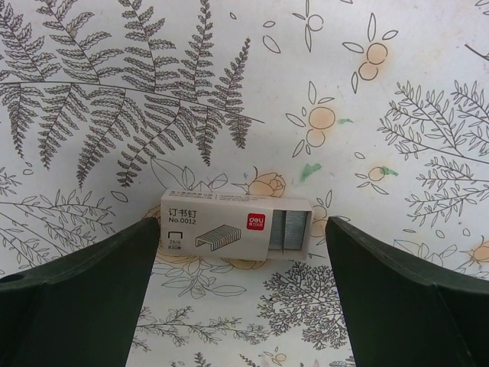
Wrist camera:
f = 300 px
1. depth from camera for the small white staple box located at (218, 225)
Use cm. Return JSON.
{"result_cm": 14.7}
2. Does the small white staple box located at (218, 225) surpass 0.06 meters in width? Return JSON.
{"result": false}
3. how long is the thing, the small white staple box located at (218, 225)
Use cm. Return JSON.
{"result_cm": 7.4}
